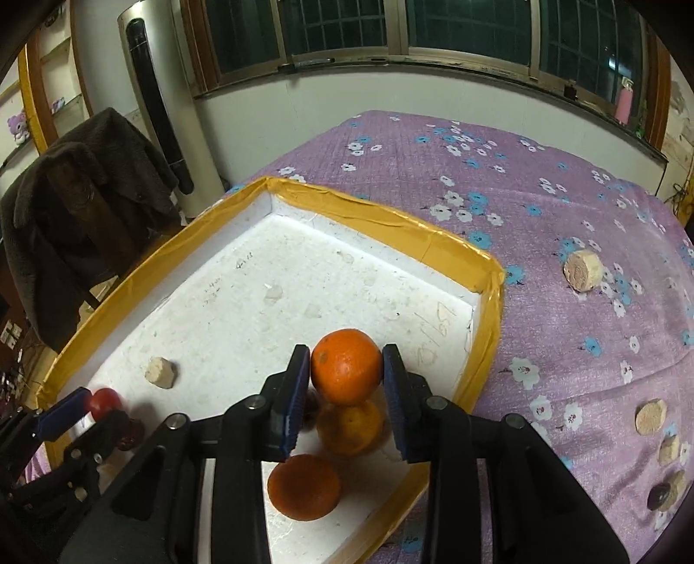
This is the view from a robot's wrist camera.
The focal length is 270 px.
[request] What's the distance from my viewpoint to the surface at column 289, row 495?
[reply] 3.4 in
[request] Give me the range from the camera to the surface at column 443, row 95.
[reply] 33.0 in
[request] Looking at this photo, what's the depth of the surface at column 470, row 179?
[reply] 11.1 in
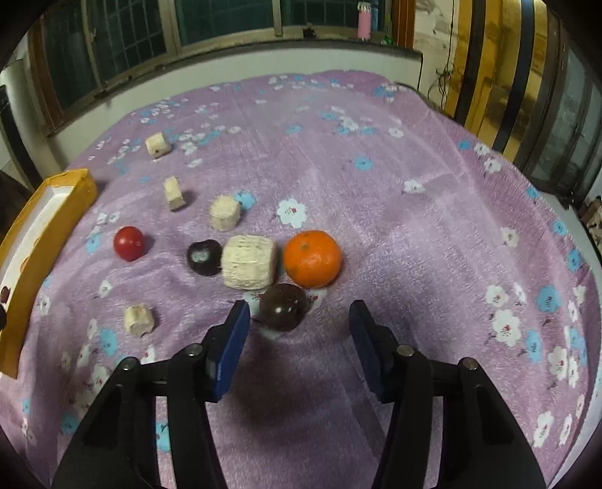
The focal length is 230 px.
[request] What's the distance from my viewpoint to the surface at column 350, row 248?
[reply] 5.8 in
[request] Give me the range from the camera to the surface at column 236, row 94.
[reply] 16.1 in
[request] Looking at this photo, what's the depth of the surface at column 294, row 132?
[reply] 9.2 in
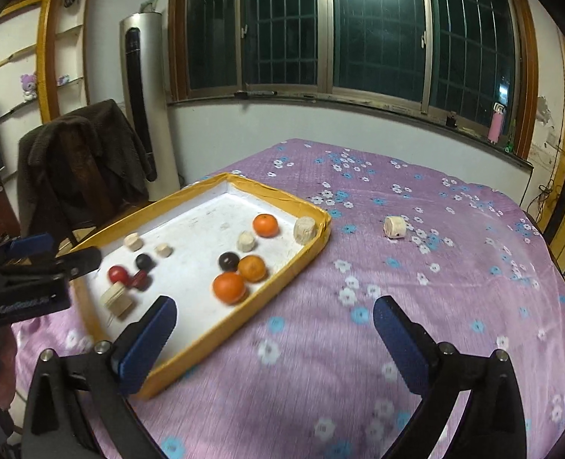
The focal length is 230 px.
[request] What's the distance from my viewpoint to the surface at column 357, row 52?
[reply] 41.3 in
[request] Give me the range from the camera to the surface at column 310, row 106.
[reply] 48.3 in
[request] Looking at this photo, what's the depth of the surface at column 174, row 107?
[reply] 65.7 in
